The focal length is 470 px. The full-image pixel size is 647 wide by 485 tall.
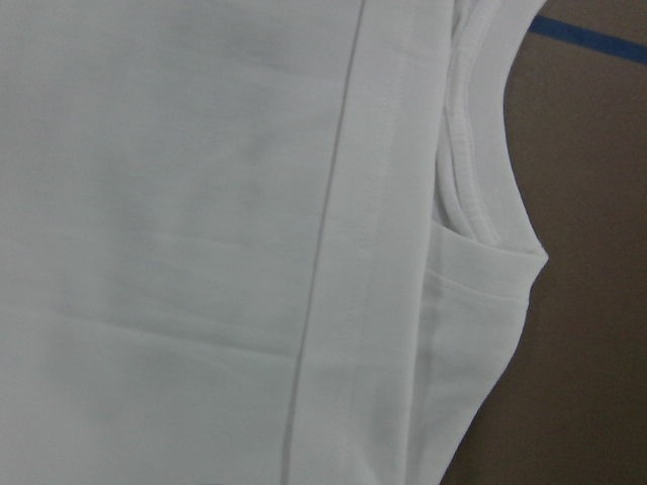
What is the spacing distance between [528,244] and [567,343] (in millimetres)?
47

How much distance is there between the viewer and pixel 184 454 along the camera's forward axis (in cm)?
18.5

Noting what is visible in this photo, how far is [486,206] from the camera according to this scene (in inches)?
8.30

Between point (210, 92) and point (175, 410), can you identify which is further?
point (210, 92)

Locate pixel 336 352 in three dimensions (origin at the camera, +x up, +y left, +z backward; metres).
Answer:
(-0.047, -0.005, -0.196)

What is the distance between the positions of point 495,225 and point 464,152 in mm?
37

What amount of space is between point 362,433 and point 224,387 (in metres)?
0.059

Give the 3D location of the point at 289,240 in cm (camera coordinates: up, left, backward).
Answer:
(0.0, 1.5, -20.2)

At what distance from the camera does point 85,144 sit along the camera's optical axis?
20.2 centimetres

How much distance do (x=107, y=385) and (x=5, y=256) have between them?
68 mm

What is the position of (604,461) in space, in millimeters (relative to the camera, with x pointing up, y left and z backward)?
(-94, -120, -199)

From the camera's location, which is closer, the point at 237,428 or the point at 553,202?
the point at 237,428

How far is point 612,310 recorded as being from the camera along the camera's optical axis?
21.0cm

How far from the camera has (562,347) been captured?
0.206 metres

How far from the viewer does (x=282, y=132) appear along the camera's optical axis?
20.9 cm

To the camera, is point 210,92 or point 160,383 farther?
point 210,92

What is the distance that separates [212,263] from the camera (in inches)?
7.79

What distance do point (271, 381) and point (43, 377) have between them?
90 mm

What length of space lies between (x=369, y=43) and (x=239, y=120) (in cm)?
7.1

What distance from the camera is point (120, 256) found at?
0.640ft

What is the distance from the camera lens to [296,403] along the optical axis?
0.192 metres
